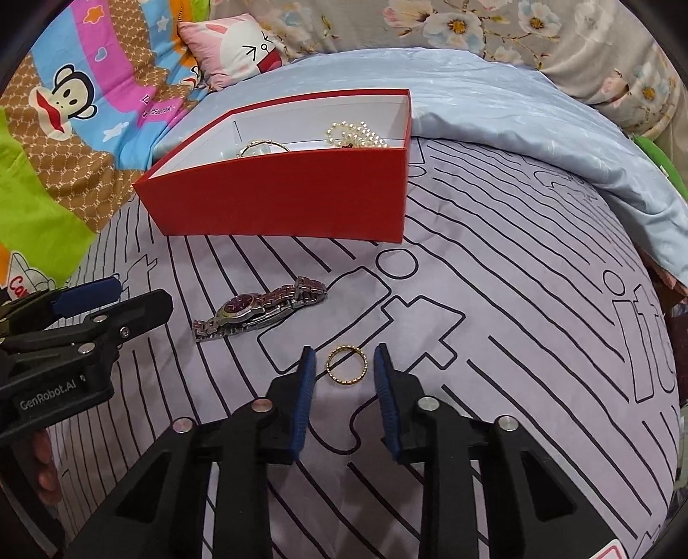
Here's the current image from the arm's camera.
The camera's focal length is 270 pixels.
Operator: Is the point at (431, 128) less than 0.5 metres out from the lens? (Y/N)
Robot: Y
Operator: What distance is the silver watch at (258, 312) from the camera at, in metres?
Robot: 0.144
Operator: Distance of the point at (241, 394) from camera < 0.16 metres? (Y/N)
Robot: Y
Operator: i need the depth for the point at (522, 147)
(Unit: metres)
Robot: 0.224
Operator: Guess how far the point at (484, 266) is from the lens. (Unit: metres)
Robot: 0.149
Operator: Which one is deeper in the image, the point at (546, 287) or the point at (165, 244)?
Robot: point at (165, 244)
